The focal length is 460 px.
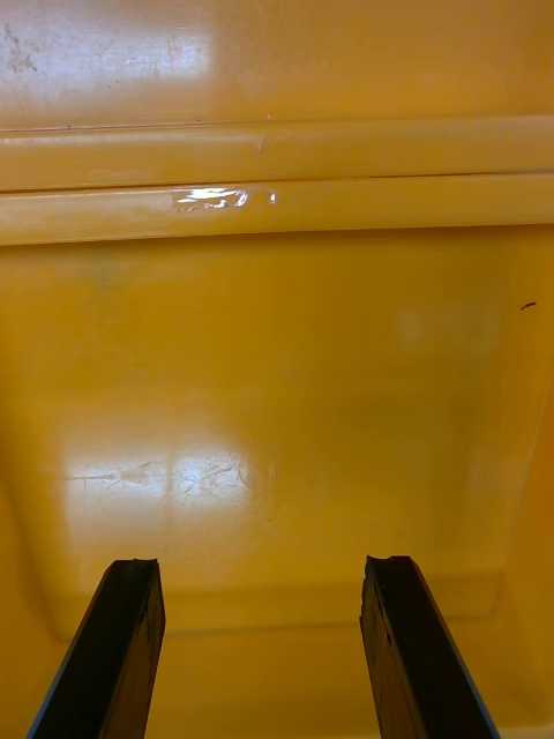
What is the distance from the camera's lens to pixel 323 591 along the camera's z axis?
29.2cm

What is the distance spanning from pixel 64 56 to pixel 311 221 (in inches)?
4.89

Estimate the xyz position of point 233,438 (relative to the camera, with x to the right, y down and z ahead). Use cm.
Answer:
(-1.7, 4.3, 24.4)

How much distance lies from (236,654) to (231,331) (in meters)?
0.22

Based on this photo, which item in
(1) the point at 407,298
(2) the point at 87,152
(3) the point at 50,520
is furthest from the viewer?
(3) the point at 50,520

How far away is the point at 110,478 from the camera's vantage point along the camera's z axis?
25.2 cm

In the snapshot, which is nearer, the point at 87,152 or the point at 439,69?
the point at 87,152

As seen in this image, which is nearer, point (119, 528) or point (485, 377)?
point (485, 377)

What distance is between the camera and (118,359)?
0.735 feet

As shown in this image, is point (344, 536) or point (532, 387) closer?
point (532, 387)

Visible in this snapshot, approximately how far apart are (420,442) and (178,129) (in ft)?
0.65

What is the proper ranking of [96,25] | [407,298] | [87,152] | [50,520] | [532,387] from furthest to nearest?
1. [50,520]
2. [532,387]
3. [407,298]
4. [96,25]
5. [87,152]

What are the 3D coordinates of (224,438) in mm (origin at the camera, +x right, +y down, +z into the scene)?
(-22, 43, 244)

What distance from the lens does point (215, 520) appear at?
26.6 centimetres

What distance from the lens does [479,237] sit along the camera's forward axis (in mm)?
207

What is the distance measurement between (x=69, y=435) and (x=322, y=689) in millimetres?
216

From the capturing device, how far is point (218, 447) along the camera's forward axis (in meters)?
0.25

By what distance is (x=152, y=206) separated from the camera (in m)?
0.14

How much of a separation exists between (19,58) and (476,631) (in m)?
0.40

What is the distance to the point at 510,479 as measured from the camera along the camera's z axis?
262 mm

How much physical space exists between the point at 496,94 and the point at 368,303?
100 millimetres

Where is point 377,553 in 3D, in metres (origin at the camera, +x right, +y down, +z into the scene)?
(0.070, 0.122, 0.281)

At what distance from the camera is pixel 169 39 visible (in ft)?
0.57
